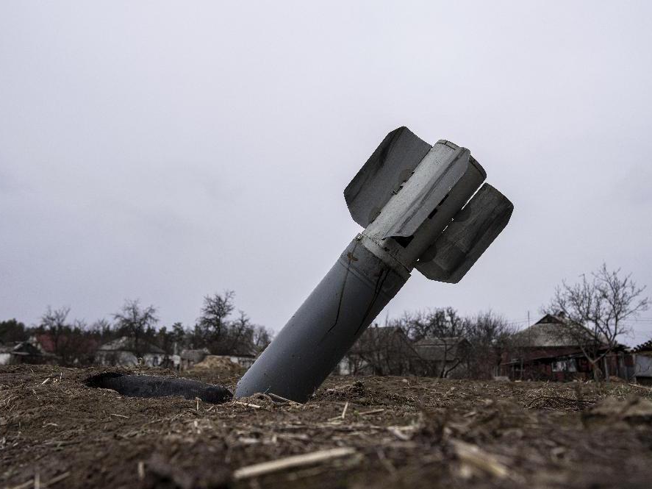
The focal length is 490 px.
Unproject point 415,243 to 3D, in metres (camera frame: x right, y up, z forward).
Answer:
(1.11, 0.01, 6.06)

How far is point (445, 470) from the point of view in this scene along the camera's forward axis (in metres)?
2.01

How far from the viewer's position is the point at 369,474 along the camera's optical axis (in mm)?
2095

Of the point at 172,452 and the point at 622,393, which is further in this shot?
the point at 622,393

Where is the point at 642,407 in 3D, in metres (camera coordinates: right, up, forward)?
(1.84, -0.94, 2.77)

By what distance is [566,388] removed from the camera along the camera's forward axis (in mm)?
9774

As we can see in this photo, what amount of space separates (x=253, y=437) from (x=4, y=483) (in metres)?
1.64

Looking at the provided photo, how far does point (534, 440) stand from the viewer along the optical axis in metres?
2.42

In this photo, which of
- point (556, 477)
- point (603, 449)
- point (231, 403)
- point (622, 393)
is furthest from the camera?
point (622, 393)

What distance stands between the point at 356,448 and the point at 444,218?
4.13 m

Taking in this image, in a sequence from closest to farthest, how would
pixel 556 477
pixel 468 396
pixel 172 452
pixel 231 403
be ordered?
pixel 556 477, pixel 172 452, pixel 231 403, pixel 468 396

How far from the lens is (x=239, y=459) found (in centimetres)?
249

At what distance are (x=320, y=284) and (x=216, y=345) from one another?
39.1m

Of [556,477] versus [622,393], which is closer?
[556,477]

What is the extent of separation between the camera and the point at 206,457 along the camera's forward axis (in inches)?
99.3

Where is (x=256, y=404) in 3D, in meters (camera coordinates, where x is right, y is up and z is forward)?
(-0.69, -1.60, 4.99)

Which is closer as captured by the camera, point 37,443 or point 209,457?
point 209,457

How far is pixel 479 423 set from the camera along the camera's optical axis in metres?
2.87

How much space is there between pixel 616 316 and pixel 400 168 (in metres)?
23.6

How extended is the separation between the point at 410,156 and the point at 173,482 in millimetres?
5205

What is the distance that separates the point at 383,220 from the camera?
6.16 metres

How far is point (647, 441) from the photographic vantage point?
2341 mm

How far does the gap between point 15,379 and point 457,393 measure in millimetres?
6797
